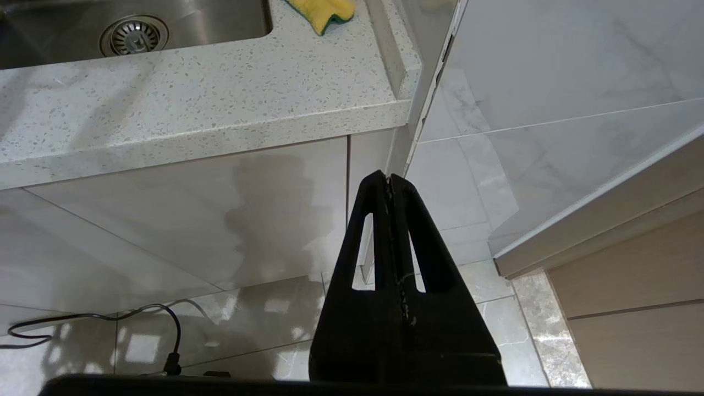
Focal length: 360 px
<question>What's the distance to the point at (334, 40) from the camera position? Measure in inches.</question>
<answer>14.0</answer>
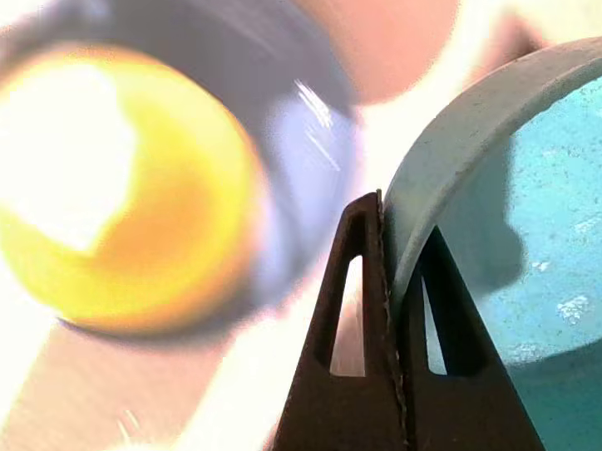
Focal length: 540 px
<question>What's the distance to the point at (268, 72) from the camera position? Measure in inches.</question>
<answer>11.1</answer>
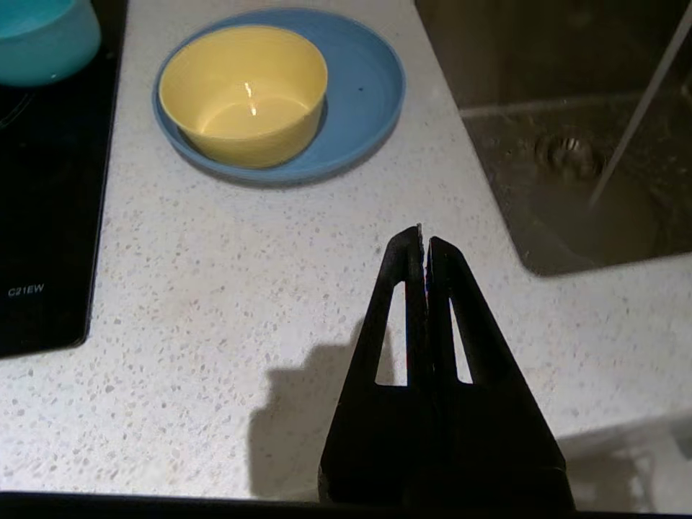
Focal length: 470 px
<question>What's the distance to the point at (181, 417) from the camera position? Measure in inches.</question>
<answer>10.5</answer>
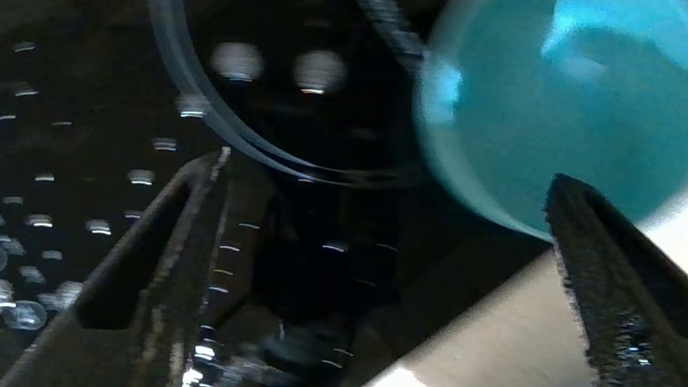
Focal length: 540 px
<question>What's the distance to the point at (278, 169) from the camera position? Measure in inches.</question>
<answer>9.1</answer>
